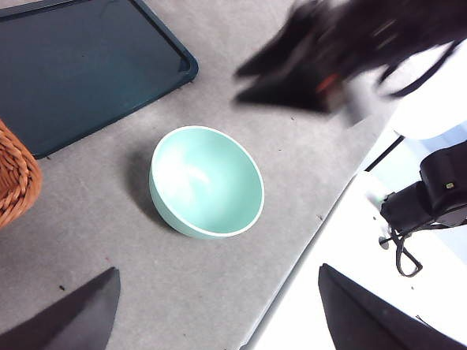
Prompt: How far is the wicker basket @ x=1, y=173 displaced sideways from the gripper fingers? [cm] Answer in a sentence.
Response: I need to move sideways to line up with the wicker basket @ x=1, y=173, and the move is 16.3 centimeters left.

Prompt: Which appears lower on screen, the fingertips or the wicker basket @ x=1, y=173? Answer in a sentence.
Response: The fingertips are lower in the image.

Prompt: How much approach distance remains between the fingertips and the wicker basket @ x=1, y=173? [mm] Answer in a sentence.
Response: The forward distance from the fingertips along the gripper's pointing direction to the wicker basket @ x=1, y=173 is 149 millimeters.

